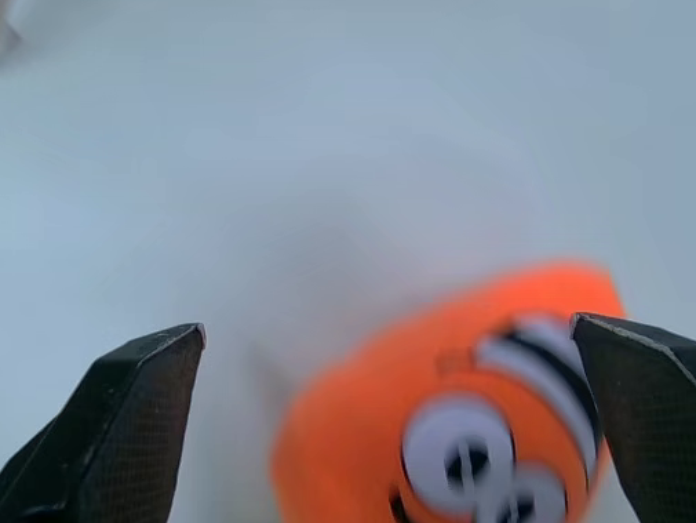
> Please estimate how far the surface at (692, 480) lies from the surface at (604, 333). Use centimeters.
~3.0 cm
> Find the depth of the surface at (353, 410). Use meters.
Around 0.116 m.
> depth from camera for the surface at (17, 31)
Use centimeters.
About 16.4 cm.
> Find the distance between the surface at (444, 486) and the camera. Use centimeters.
11.0 cm, roughly.
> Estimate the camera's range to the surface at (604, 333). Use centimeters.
It's 9.4 cm away.
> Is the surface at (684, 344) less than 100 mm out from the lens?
Yes
